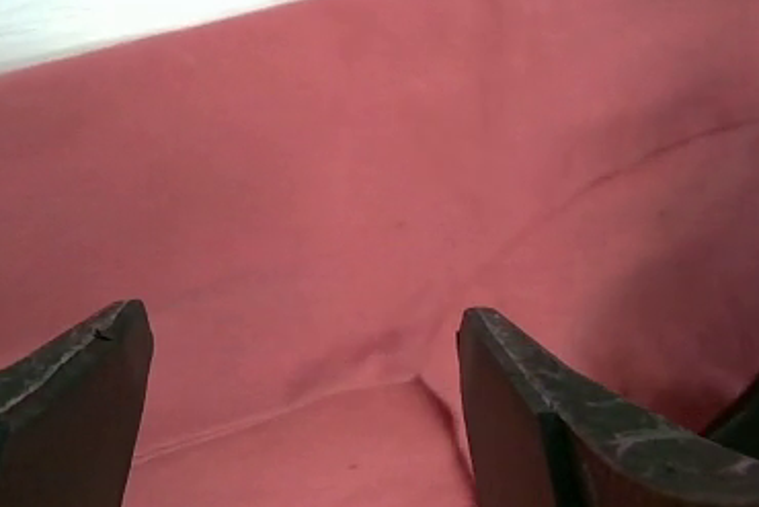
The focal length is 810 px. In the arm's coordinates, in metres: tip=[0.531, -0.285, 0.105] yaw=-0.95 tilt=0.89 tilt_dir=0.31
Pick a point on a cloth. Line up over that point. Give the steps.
Cloth: at (620, 138)
Spot straight below the gripper: (210, 279)
Gap right in the picture ≈ 0.136 m
Gap up in the picture ≈ 0.042 m
Picture right, in the arm's axes = (cos(yaw), sin(yaw)) = (cos(-0.95), sin(-0.95)) = (0.582, -0.813)
Picture up, in the arm's axes = (-sin(yaw), cos(yaw)) = (0.813, 0.582)
Move = gap right * picture right + gap up * picture up = 0.136 * (0.582, -0.813) + 0.042 * (0.813, 0.582) = (0.113, -0.086) m
New position = tip + move = (0.531, -0.285) + (0.113, -0.086) = (0.644, -0.371) m
Length of the move = sqrt(0.113^2 + (-0.086)^2) = 0.142 m
Already lined up (within 0.02 m)? 0.142 >= 0.02, so no
